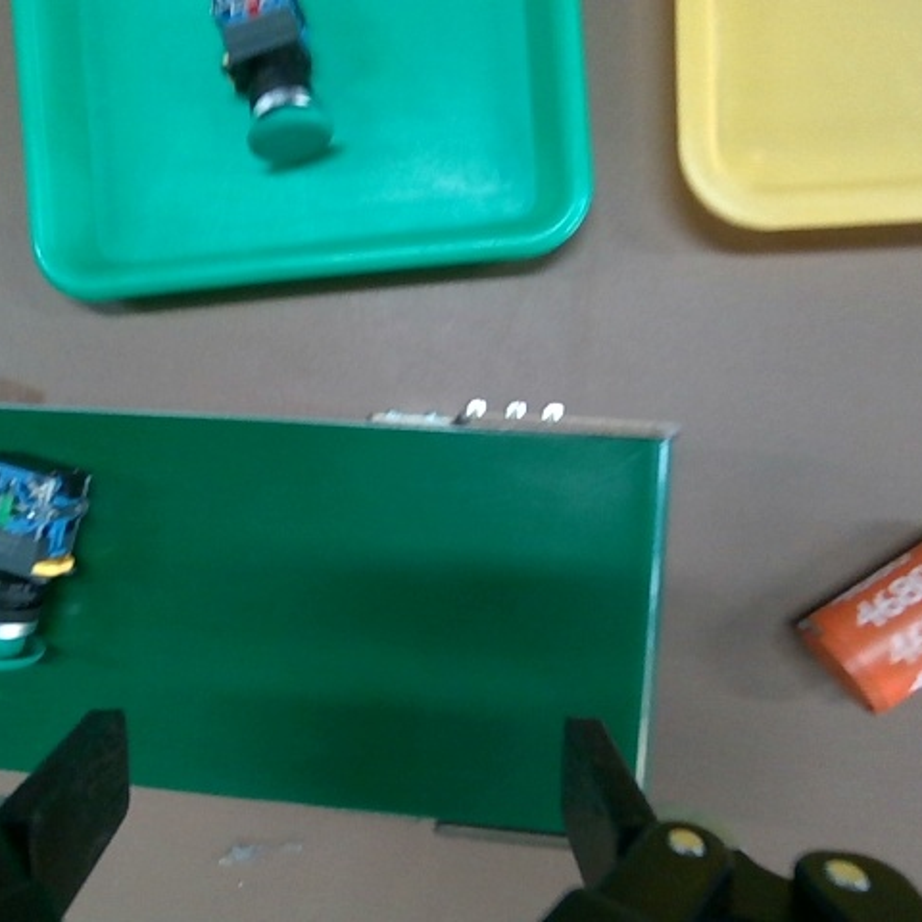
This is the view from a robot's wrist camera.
How far do the fingertips need to slide left or right to match up with the green tray seen at x=415, y=210, in inches? Answer in JSON. Count right as positive. -> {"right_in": 0.8}
Should you shift left or right to be lined up with the green-capped button seen at x=10, y=558? Answer in JSON. -> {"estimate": "left"}
How far left or right should I steer the arm to line up with the yellow tray seen at x=855, y=175, in inches? Answer in JSON. Use signs: + is right. -> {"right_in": 8.2}
What vertical jog, in the gripper's frame, puts the fingertips in line with the green tray seen at x=415, y=210, in inches? Answer in JSON. Count up as positive. -> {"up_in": 6.1}
